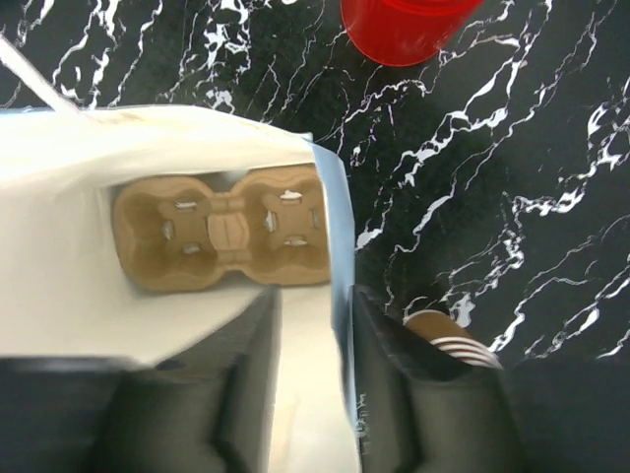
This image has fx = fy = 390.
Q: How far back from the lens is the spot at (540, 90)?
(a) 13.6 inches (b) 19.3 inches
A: a
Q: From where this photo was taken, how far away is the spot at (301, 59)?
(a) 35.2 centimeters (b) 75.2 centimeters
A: a
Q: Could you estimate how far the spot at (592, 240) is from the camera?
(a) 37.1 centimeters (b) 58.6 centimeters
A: a
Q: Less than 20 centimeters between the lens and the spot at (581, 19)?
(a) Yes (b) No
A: b
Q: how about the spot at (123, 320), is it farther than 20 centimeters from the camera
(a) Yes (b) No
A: a
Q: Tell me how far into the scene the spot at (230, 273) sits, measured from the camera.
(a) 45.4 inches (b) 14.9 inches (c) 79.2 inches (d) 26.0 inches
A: b
